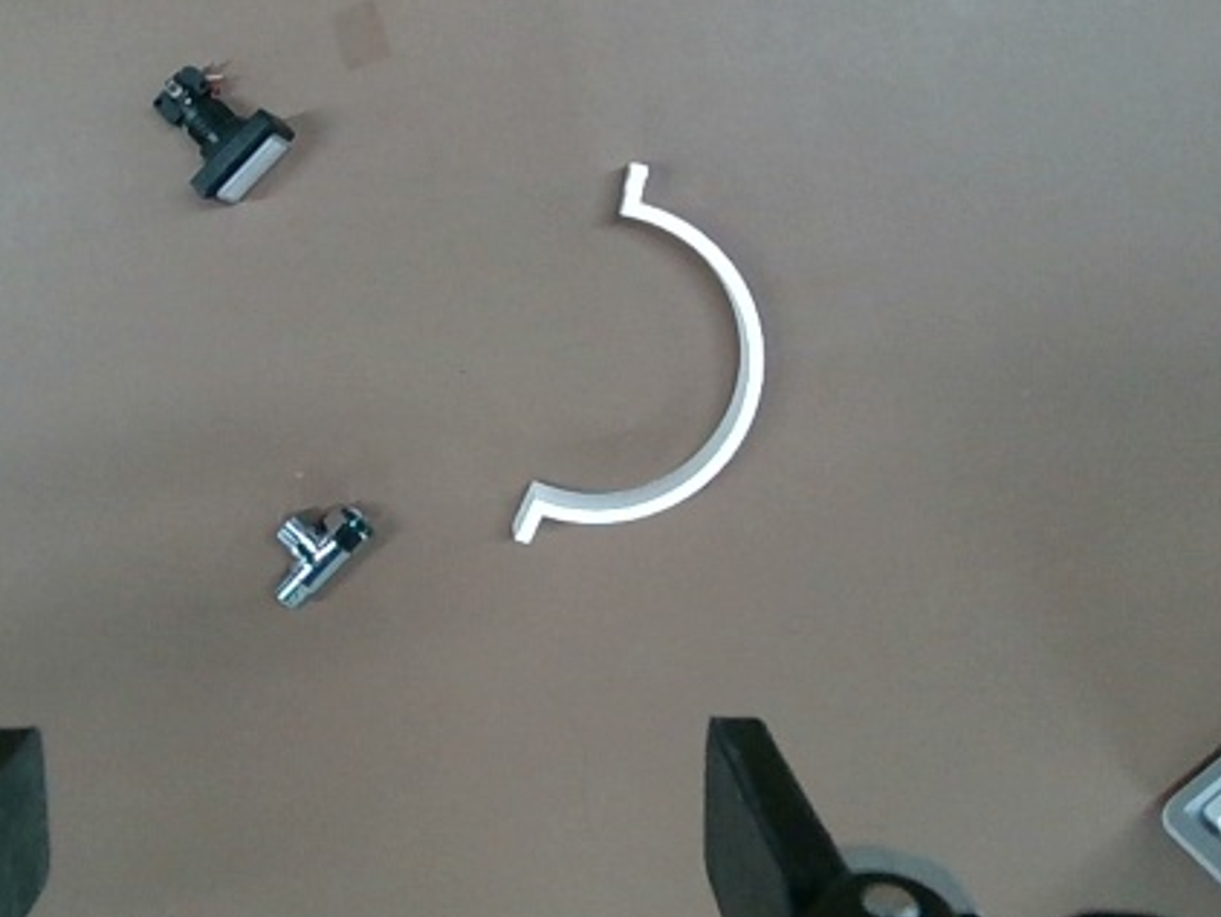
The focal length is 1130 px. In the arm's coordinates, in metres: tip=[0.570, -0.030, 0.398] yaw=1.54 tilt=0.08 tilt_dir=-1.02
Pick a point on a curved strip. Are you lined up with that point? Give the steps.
Curved strip: pixel (548, 501)
Going straight down, the gripper lands at: (485, 342)
Error right in the picture: about 0.030 m
Error up in the picture: about -0.078 m
Picture right, in the arm's axes = (cos(yaw), sin(yaw)) = (cos(1.54), sin(1.54)) = (0.031, 1.000)
Picture up, in the arm's axes = (-sin(yaw), cos(yaw)) = (-1.000, 0.031)
Move = error right * picture right + error up * picture up = 0.030 * (0.031, 1.000) + (-0.078) * (-1.000, 0.031) = (0.079, 0.028) m
New position = tip + move = (0.570, -0.030) + (0.079, 0.028) = (0.649, -0.002) m
Length of the move = sqrt(0.079^2 + 0.028^2) = 0.084 m
Lined up (within 0.02 m)? 0.084 >= 0.02, so no
